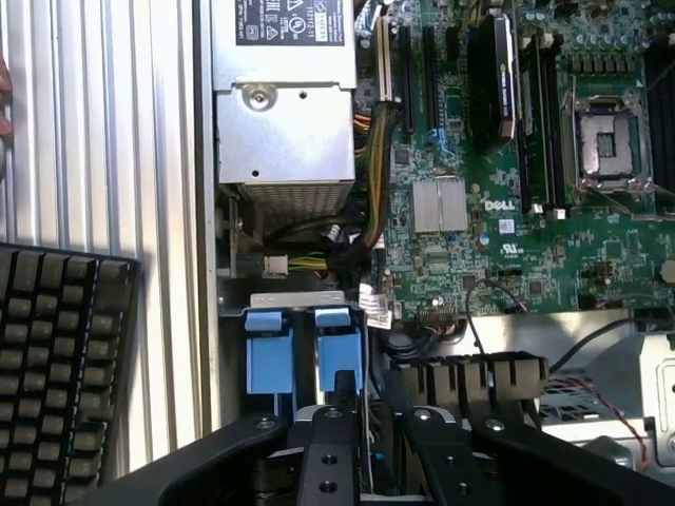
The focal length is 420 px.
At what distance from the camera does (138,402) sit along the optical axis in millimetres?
345

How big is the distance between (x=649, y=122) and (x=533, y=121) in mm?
123

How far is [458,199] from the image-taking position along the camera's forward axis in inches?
13.28

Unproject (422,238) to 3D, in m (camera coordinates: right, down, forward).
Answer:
(0.071, -0.016, 0.346)

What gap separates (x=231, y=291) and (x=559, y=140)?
304 mm

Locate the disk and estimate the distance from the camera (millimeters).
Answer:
(341, 353), 199 millimeters

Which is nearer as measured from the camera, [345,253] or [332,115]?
[332,115]

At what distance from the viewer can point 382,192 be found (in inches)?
10.46

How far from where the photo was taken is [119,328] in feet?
1.054

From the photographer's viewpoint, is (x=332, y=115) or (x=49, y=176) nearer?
(x=332, y=115)

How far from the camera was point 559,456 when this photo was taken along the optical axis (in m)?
0.086

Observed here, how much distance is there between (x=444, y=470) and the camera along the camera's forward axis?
0.081m

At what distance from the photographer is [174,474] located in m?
0.080

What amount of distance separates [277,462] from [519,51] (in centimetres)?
37.3

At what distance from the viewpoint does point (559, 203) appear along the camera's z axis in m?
0.346

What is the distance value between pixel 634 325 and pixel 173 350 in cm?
40.3

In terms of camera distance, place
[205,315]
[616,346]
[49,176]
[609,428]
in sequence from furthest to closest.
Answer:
[49,176], [616,346], [609,428], [205,315]

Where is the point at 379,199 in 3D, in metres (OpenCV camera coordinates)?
(0.027, -0.037, 0.266)
